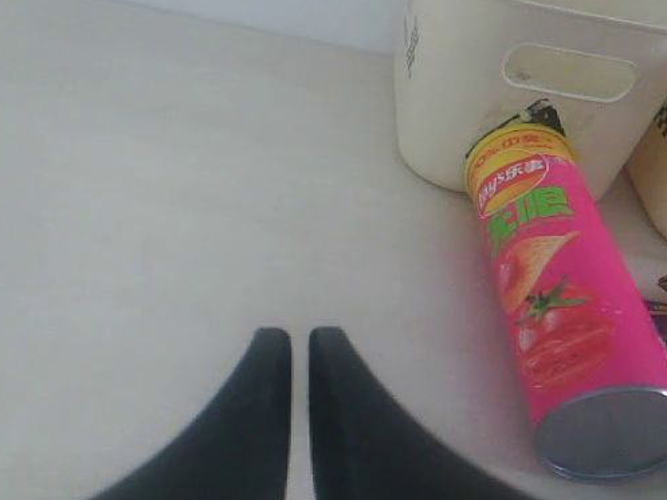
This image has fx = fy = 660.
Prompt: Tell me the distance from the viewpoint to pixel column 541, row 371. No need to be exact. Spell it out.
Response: thirty centimetres

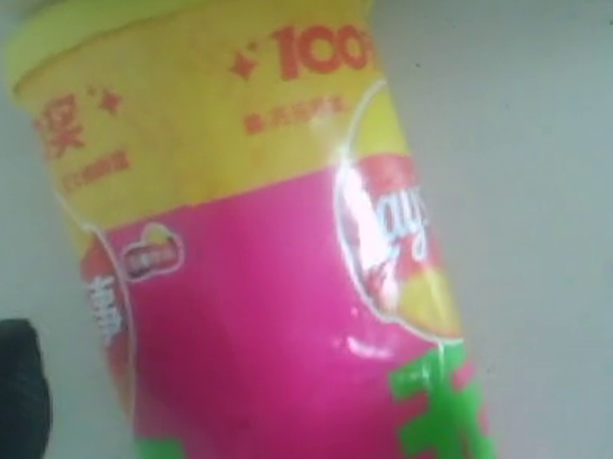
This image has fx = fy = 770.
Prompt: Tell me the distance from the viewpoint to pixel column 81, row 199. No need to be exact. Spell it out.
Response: thirteen centimetres

